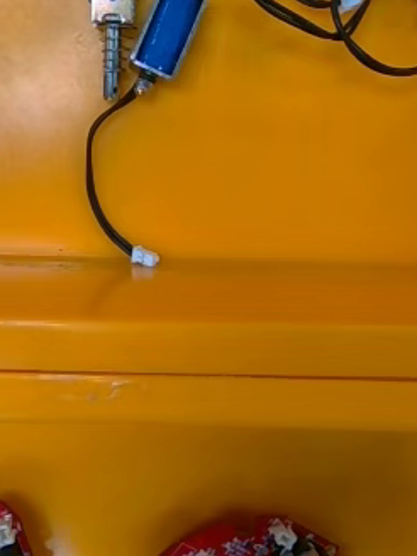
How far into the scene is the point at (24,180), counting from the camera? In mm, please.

230 mm

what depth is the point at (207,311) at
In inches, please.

7.6 in

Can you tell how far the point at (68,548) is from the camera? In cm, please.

26.0 cm

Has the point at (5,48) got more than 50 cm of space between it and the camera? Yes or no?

no

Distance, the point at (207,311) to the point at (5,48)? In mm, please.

113 mm

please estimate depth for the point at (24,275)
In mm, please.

217 mm

